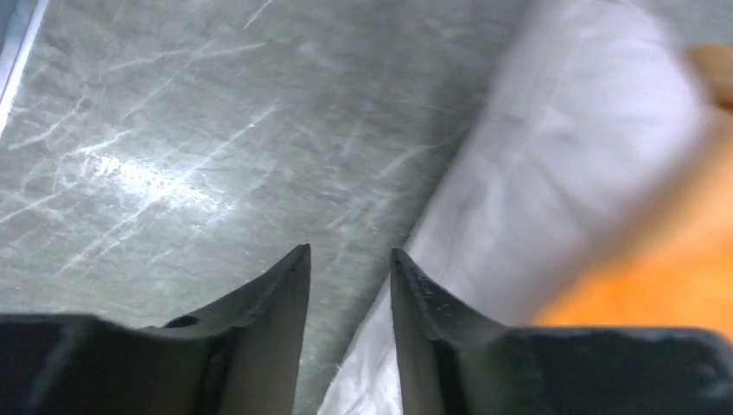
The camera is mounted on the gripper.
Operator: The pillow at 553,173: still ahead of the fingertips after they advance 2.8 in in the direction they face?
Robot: No
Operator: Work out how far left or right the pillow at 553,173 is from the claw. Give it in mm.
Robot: 86 mm to the right to line up with the pillow at 553,173.
